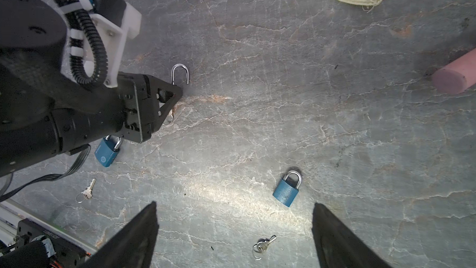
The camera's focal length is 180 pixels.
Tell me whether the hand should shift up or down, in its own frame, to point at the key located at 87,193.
down
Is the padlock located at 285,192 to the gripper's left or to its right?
right
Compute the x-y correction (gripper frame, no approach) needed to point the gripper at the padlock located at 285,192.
6.7 cm right / 10.2 cm down
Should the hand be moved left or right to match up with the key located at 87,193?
left
